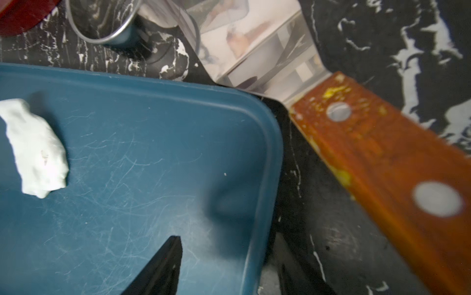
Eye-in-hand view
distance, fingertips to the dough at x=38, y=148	20.6 centimeters
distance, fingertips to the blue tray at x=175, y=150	7.3 centimeters
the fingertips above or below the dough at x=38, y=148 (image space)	below
